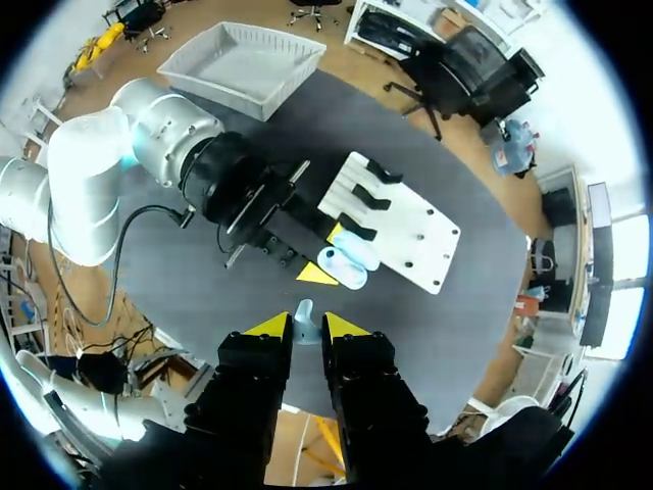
### Estimate the distance between the camera and the spot at (154, 103).
about 15.1 centimetres

### In terms of distance from the camera, does the spot at (466, 260) exceed the open earbud case located at (349, 260)? Return a boolean.
true

### Along the viewing direction, how far away is the spot at (296, 175)?
about 20.6 centimetres

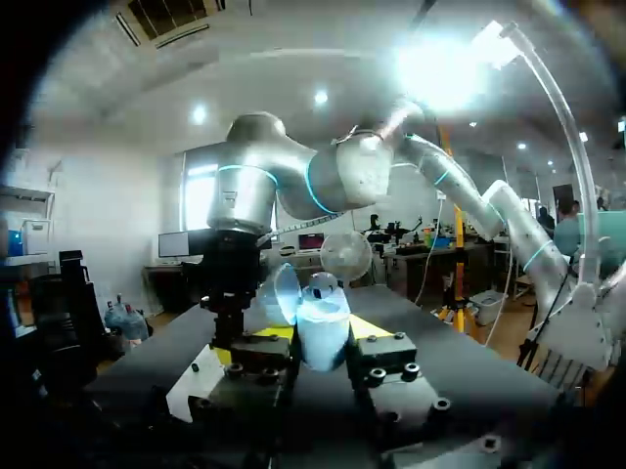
### Estimate the distance between the camera and the spot at (189, 149).
about 256.1 centimetres

### In terms of distance from the camera, does the spot at (428, 203) exceed the earbud case located at (323, 327)? Return a boolean.
true

### Along the viewing direction, how far away is the spot at (376, 300)?
about 57.8 centimetres

